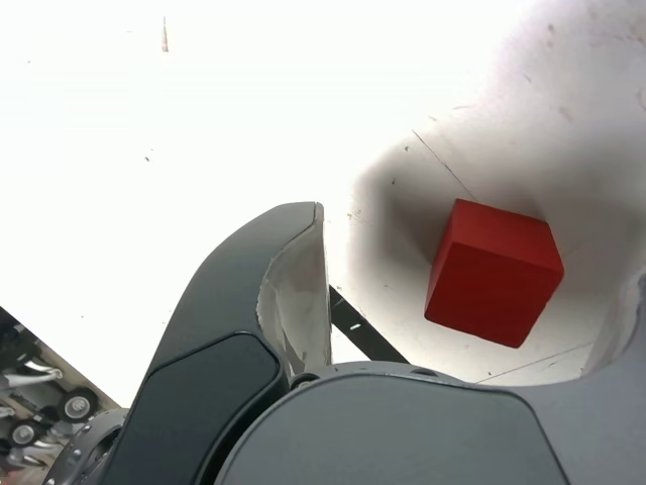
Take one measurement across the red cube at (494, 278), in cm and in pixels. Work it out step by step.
Actual span ~ 5.5 cm
Edges: (476, 335), (516, 213)
Span in pixels = sqrt((516 - 476)**2 + (335 - 213)**2) = 128 px
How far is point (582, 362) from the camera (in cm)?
19.8
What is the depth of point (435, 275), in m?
0.167
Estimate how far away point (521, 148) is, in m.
0.158
